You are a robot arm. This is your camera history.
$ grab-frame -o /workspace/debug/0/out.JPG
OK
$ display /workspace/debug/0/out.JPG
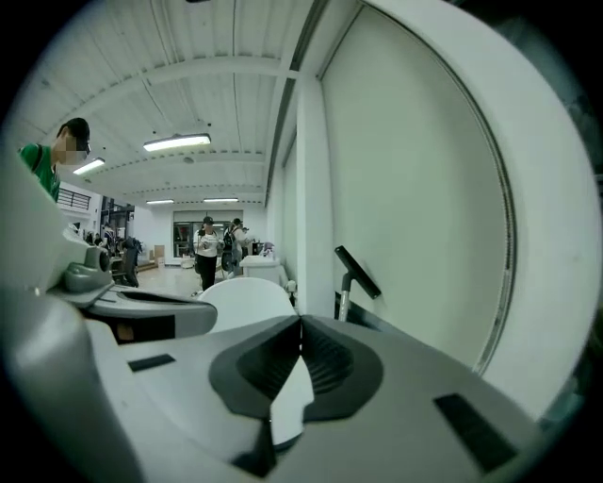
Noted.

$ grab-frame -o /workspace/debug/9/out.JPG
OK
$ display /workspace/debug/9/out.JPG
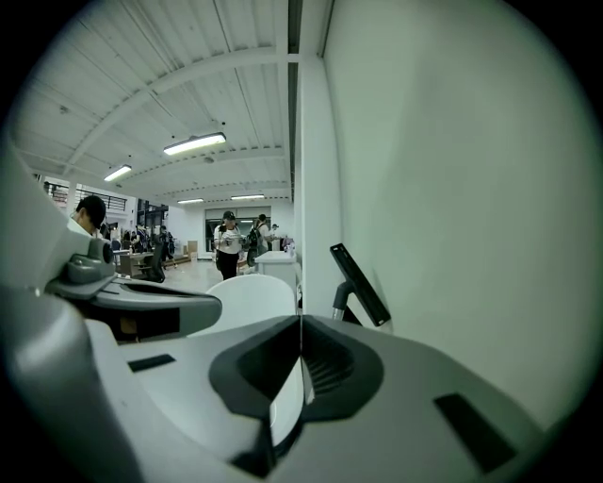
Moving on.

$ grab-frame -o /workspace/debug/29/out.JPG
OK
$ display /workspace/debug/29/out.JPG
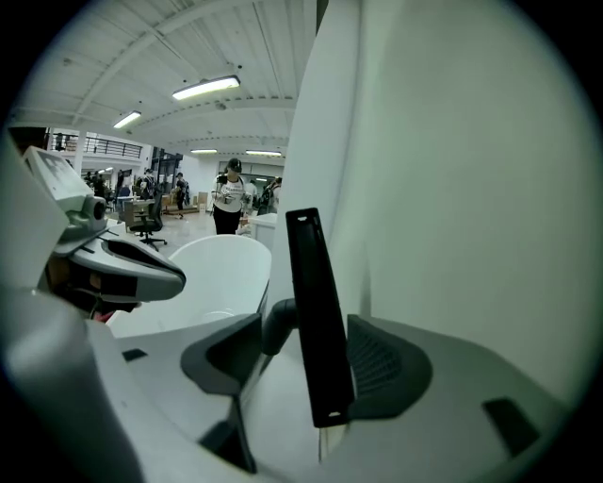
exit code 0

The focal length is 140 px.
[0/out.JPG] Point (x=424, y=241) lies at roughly 335 millimetres from the camera.
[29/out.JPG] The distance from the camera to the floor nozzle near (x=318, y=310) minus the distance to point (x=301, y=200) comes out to -281 millimetres.
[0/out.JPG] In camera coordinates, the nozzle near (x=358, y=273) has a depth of 541 millimetres.
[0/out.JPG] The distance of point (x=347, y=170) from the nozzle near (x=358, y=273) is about 541 millimetres.
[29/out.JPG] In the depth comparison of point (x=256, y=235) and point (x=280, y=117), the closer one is point (x=256, y=235).
